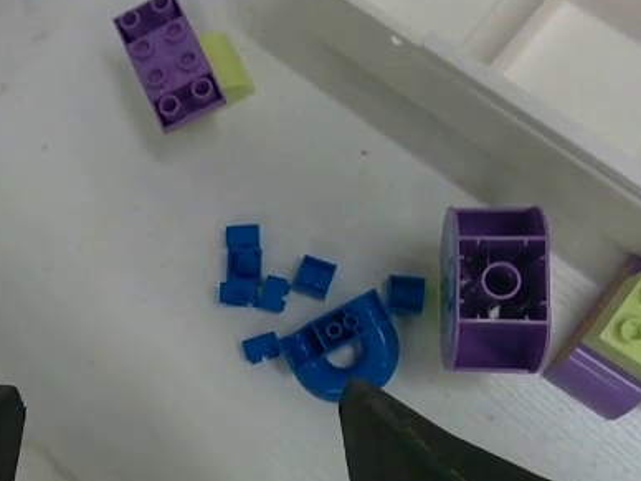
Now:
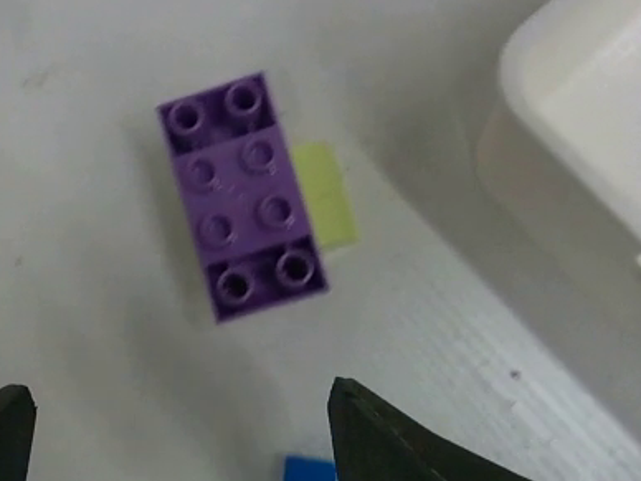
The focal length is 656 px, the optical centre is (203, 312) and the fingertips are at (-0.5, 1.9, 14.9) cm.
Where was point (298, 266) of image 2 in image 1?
[203, 86]
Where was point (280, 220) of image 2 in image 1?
[190, 64]
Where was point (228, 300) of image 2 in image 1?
[166, 113]
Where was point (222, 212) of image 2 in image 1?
[157, 67]
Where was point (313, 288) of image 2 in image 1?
[215, 100]
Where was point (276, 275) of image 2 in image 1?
[192, 94]
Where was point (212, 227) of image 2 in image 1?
[152, 76]
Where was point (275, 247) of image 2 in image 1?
[190, 81]
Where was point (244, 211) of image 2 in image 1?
[169, 63]
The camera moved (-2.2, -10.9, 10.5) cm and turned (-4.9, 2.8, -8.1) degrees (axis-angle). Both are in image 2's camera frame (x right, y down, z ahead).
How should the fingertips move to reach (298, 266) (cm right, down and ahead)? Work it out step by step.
Same point in image 1: (203, 86)
Lens distortion: small
Corrected for the turn = (203, 86) rotated by (4.9, -2.8, 8.1) degrees = (207, 21)
Parallax in y = 21 - 266 = -245 px
Pixels from centre = 21 - 312 = -291 px
Depth = (focal length · move down - pixels from centre · move ahead) / parallax = (656 · (-10.9) - (-291) · 10.5) / (-245) = (-7150.4 - (-3055.5)) / (-245) = -4094.9 / (-245) = 16.7 cm
Right of the camera = (x - centre x) · depth / focal length = (298 - 203) · 16.7 / 656 = 2.4 cm
Down from the camera = (y - centre y) · depth / focal length = (266 - 312) · 16.7 / 656 = -1.2 cm
Offset = (right, down, depth) - fingertips = (2.4, -1.2, 16.7) - (-0.5, 1.9, 14.9) = (2.9, -3.1, 1.8) cm
Is that point where the fingertips would close? no
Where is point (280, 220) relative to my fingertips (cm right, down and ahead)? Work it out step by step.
Same point in image 1: (190, 64)
Lens distortion: small
Corrected for the turn = (190, 64) rotated by (4.9, -2.8, 8.1) degrees = (197, -4)
Parallax in y = -4 - 220 = -224 px
Pixels from centre = -4 - 312 = -316 px
Depth = (focal length · move down - pixels from centre · move ahead) / parallax = (656 · (-10.9) - (-316) · 10.5) / (-224) = (-7150.4 - (-3318)) / (-224) = -3832.4 / (-224) = 17.1 cm
Right of the camera = (x - centre x) · depth / focal length = (280 - 203) · 17.1 / 656 = 2.0 cm
Down from the camera = (y - centre y) · depth / focal length = (220 - 312) · 17.1 / 656 = -2.4 cm
Offset = (right, down, depth) - fingertips = (2.0, -2.4, 17.1) - (-0.5, 1.9, 14.9) = (2.5, -4.3, 2.2) cm
Is that point where the fingertips would close? no
